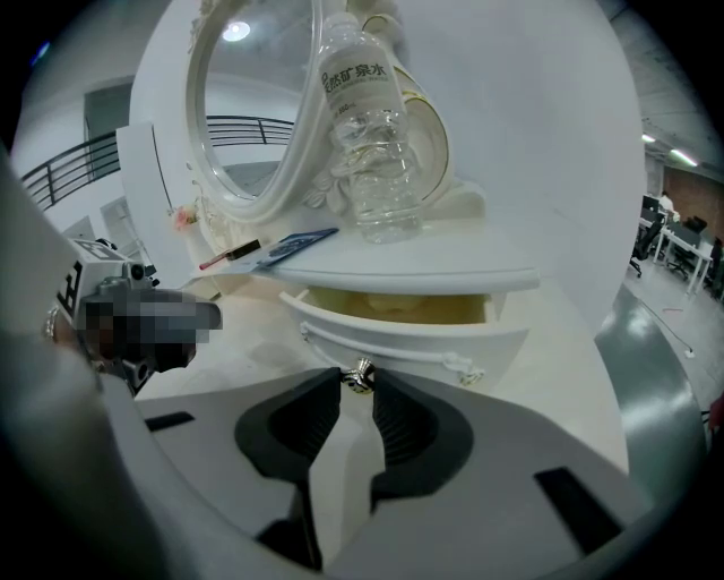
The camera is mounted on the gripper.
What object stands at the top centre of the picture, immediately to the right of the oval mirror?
It is a clear plastic bottle with a printed label.
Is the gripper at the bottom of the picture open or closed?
Nearly closed, around a small knob.
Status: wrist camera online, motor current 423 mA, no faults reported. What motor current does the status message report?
The reported motor current is 423 mA.
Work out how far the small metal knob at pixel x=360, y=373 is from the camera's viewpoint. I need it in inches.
4.0
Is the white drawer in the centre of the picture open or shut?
Partly open.
